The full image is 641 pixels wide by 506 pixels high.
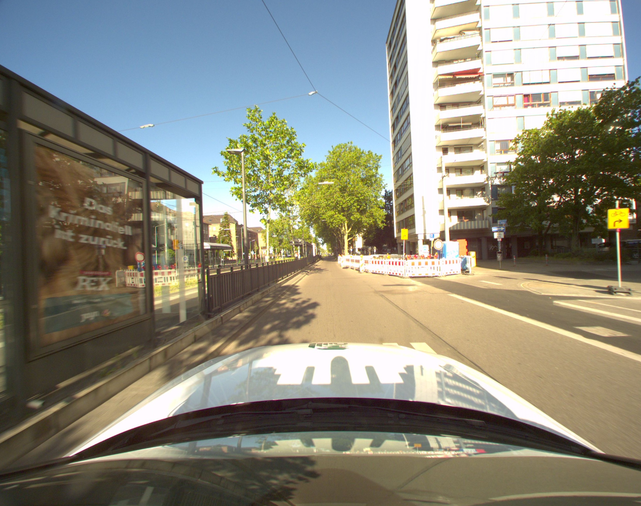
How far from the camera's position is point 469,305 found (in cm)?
671

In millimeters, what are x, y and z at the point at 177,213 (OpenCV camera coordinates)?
(-2432, -627, 3958)

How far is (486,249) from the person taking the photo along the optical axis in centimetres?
3095

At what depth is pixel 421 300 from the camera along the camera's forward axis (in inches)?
297

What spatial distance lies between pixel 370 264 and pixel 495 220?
21051 millimetres

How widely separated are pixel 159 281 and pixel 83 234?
665 inches

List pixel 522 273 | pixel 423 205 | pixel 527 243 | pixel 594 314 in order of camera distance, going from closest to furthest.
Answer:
pixel 594 314 < pixel 522 273 < pixel 423 205 < pixel 527 243

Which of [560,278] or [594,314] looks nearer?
[594,314]

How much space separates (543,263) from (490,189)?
503 inches

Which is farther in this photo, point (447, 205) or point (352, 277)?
point (447, 205)

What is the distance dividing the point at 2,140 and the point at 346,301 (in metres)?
7.09

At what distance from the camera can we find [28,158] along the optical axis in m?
1.99

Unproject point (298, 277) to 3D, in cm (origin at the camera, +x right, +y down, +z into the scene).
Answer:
(-165, 159, 1521)

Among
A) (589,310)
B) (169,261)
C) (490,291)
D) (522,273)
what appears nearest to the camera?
(589,310)

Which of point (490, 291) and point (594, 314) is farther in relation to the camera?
point (490, 291)

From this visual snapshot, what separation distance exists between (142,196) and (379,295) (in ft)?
24.3

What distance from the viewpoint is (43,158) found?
2092 mm

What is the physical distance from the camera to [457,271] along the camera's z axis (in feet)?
50.8

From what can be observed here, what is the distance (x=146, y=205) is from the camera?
3.25 m

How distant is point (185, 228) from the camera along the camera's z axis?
4.14 m

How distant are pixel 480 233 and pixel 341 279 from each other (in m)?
25.6

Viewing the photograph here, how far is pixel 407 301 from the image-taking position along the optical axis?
24.7ft

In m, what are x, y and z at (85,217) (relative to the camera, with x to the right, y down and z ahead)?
(-2.48, -0.35, 2.48)
